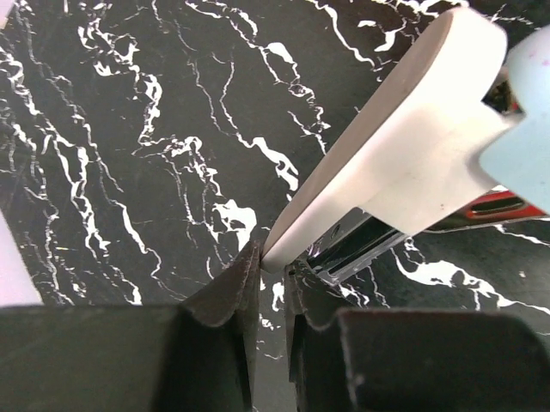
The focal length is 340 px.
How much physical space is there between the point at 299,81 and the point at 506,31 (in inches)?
5.04

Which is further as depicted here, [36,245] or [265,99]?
[36,245]

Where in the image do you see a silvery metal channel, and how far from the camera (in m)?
(357,249), 0.127 m

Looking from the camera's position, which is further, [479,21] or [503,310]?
[503,310]

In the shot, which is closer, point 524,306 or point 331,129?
point 524,306

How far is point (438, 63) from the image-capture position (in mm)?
66

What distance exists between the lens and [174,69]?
0.294 m

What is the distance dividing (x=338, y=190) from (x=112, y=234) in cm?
27.9

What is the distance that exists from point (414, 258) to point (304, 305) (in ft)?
0.478

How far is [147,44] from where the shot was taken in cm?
31.0

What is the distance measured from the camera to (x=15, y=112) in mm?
392

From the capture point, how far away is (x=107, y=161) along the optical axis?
1.055ft

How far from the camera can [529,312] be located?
180 millimetres

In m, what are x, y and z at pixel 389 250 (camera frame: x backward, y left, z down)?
(-0.212, -0.072, 0.026)

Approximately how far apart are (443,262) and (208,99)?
213 mm

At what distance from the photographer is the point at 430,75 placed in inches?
2.66

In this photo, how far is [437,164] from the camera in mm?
84

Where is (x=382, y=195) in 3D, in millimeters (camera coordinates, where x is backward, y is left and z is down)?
(-95, -30, -4)
